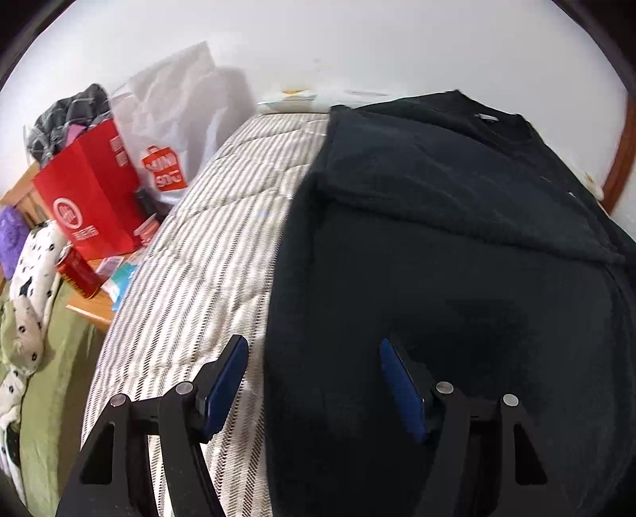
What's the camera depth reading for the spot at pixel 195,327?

Approx. 13.3 centimetres

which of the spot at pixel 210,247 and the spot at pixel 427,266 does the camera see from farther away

The spot at pixel 210,247

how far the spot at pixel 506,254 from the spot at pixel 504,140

Approx. 29.6 centimetres

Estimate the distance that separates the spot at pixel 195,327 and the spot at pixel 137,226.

Approx. 39.1 centimetres

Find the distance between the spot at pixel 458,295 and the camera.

Approx. 13.2 centimetres

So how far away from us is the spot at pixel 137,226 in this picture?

Approx. 38.3 centimetres

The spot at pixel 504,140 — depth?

Approx. 27.0 centimetres

